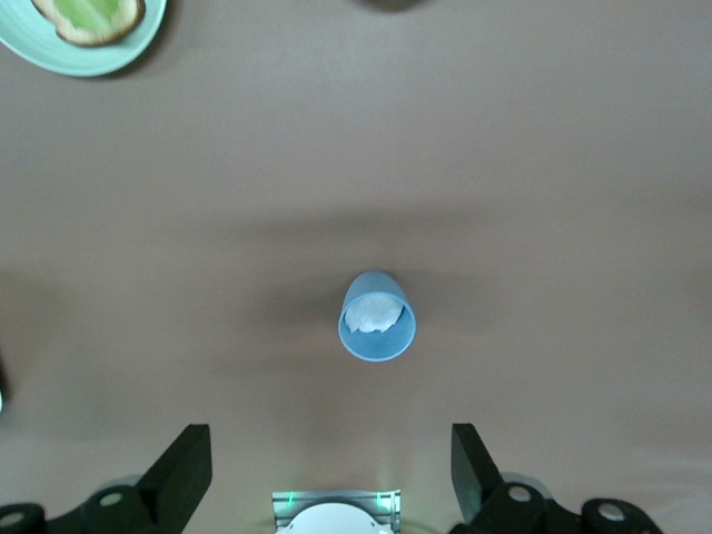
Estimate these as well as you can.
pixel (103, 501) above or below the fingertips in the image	below
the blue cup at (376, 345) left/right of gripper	right
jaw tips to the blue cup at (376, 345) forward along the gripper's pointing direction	31.2 centimetres
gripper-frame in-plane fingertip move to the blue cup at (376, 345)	right by 2.9 centimetres; down by 4.7 centimetres
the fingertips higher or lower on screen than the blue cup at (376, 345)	lower
